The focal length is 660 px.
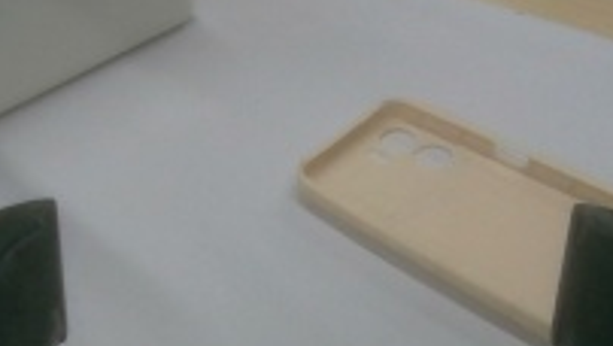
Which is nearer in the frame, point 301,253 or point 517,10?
point 301,253

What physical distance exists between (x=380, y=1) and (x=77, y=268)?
0.899 ft

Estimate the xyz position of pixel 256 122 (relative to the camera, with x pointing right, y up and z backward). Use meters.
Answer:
(-0.028, 0.027, -0.356)

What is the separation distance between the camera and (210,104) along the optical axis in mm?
371

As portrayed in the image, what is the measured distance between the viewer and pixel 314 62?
0.398 metres

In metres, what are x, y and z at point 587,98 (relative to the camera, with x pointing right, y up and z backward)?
(0.143, 0.038, -0.354)

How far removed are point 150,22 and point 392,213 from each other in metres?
0.215

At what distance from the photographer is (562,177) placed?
0.991 ft

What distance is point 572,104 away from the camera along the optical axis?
1.149ft

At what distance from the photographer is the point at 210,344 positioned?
0.820 feet

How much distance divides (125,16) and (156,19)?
0.023 meters

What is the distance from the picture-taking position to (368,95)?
0.369 m

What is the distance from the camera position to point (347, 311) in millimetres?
260

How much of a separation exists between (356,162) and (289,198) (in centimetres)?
4.0

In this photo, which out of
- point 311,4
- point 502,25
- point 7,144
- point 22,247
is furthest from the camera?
point 311,4

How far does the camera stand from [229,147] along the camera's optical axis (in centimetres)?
34.2

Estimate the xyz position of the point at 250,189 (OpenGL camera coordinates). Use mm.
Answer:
(-28, -8, -315)

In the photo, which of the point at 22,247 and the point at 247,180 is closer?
the point at 22,247

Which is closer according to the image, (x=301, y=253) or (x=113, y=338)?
(x=113, y=338)

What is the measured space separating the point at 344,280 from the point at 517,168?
0.103 meters

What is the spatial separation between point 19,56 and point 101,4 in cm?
5.7

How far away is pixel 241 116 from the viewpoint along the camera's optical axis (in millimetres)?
361

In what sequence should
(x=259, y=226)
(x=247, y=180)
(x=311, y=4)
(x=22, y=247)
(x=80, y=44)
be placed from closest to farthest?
(x=22, y=247)
(x=259, y=226)
(x=247, y=180)
(x=80, y=44)
(x=311, y=4)
